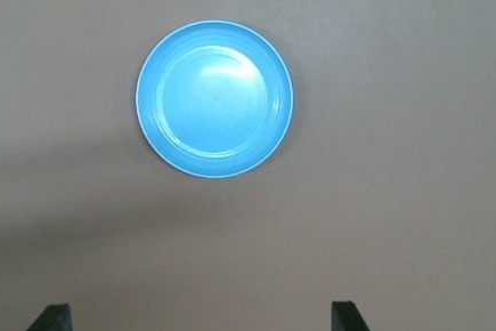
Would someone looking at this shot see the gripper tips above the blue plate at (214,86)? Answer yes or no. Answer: no
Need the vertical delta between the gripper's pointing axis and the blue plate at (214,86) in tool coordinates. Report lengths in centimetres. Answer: 9 centimeters up
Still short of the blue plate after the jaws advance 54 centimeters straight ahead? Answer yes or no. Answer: no
